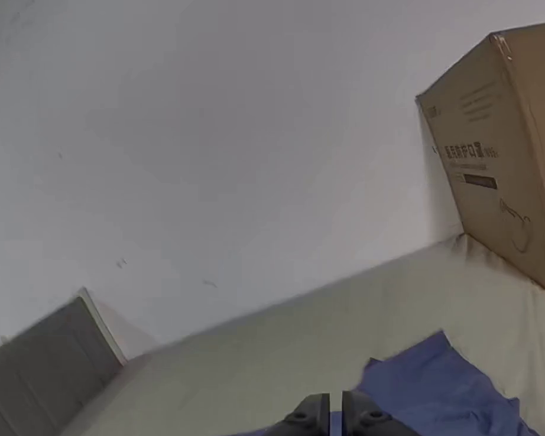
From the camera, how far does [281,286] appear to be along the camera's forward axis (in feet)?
3.89

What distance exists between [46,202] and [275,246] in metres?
1.08

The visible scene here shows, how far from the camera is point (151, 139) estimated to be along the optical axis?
1.20 metres

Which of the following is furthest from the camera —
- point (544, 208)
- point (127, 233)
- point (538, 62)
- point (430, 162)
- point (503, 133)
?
point (127, 233)

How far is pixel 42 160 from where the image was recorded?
4.319ft

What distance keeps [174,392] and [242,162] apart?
758 mm

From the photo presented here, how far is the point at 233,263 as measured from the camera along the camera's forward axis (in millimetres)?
1207

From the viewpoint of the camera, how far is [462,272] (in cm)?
74.1

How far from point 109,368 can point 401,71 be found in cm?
159.7

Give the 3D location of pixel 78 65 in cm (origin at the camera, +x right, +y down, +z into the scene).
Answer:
(-84.7, -66.0, 122.1)

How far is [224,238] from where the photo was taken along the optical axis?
1200 mm

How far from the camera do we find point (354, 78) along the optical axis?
3.396 feet

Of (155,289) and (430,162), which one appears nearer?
(430,162)

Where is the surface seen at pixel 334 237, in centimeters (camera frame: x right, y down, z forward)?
(21.1, 6.6, 112.4)

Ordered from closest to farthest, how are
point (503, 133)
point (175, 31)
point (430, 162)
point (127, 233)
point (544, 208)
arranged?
point (544, 208) < point (503, 133) < point (430, 162) < point (175, 31) < point (127, 233)

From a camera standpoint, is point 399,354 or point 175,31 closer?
point 399,354

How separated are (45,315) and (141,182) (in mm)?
940

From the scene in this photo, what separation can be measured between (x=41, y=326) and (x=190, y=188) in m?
0.77

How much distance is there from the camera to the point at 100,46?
1.19 m

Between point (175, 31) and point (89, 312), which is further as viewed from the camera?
point (89, 312)

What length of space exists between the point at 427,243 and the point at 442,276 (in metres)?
0.31

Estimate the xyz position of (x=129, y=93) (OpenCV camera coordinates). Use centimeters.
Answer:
(-56.3, -48.4, 119.2)

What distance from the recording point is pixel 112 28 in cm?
117.0
